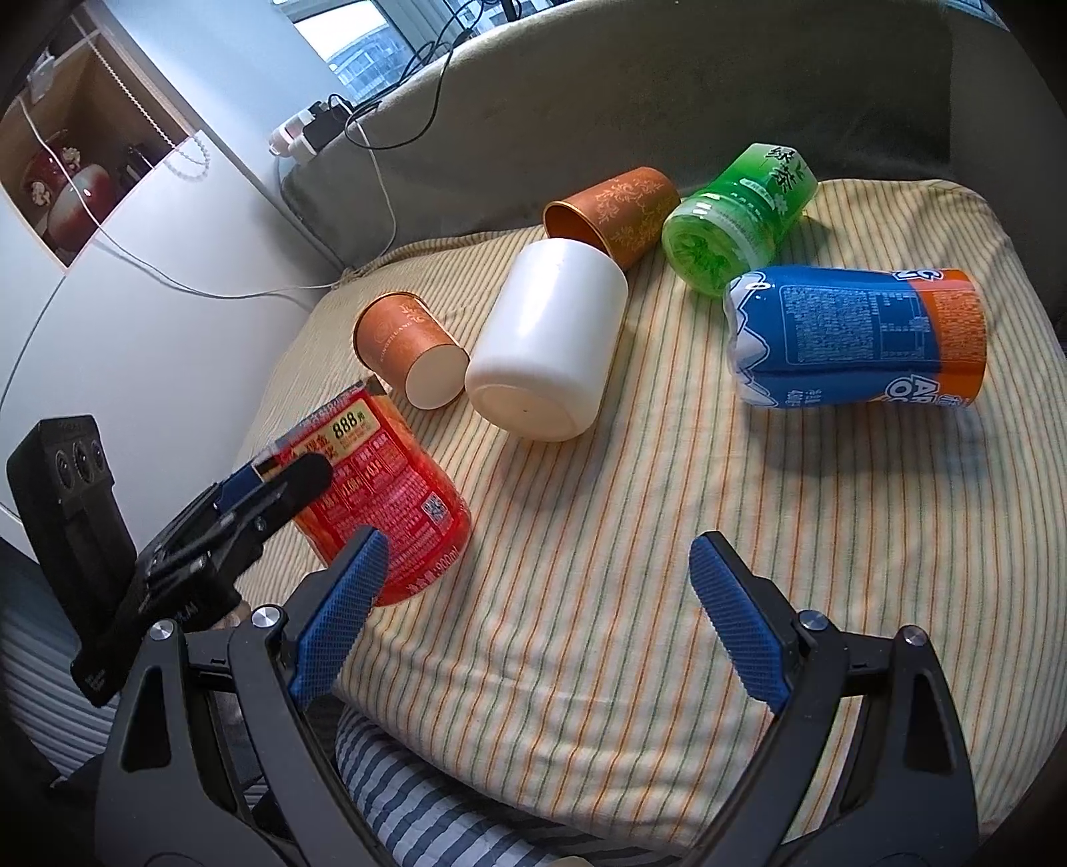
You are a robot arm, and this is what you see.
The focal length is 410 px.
**does moving the striped cushion near (565, 675) to the copper paper cup near (620, 215) mean bringing it closer to the camera or farther from the camera?**
farther

**From the green cut bottle, which vertical direction in the image leads to the striped cushion near (565, 675)? Say up or down.**
down

**If the robot picked up the green cut bottle, which horizontal direction would it need to carry it to reach the striped cushion near (565, 675)?**
left

